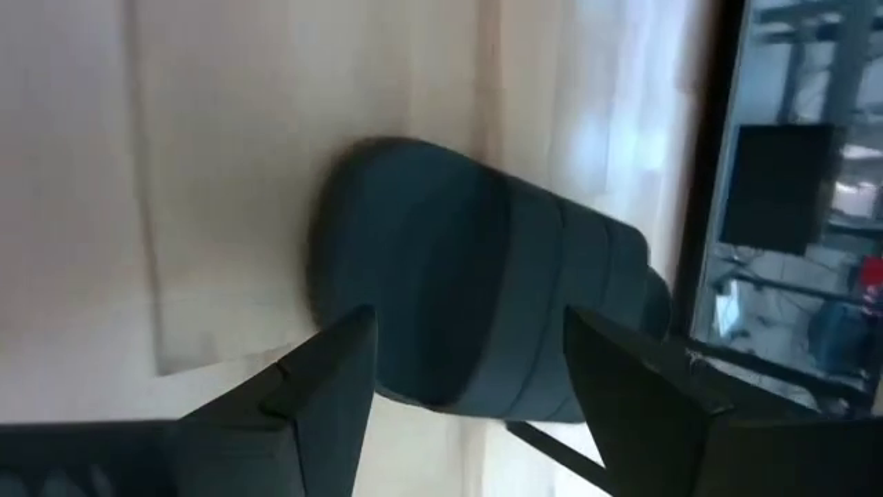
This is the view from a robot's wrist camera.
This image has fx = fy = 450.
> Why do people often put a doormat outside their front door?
It lets people wipe dirt and water off their shoes before coming inside.
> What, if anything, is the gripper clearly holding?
Nothing clearly; its fingers are apart.
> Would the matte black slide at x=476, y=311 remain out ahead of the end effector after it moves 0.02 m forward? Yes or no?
yes
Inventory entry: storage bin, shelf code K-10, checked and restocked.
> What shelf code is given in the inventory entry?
The shelf code is K-10.
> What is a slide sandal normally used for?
Wearing on the foot
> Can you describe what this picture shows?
A dark, rounded object that looks like a slide sandal lies on a pale surface in front of two black gripper fingers, with a cluttered room blurred at the right.
